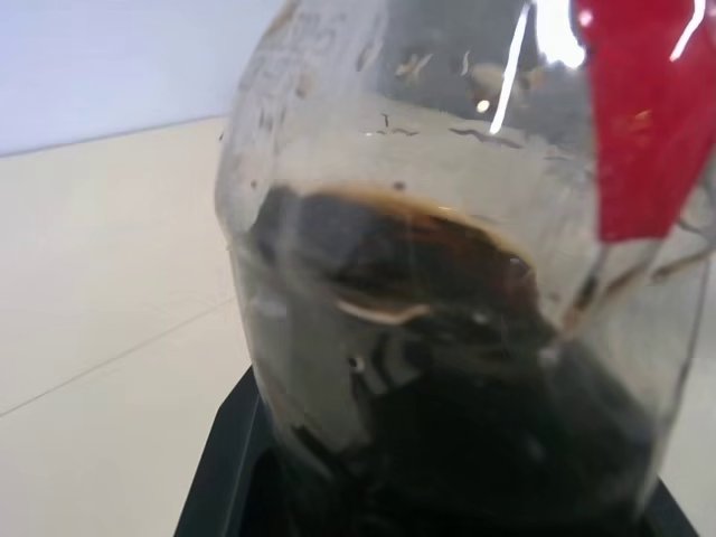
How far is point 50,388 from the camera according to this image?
9.74 inches

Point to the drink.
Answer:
[448, 380]

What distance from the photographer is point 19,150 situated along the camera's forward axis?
508 millimetres

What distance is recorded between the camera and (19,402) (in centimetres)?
23.9

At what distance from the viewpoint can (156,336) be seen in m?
0.28

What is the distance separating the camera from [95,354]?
10.61 inches

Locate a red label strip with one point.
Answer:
(643, 100)

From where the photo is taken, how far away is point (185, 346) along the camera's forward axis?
0.27 m
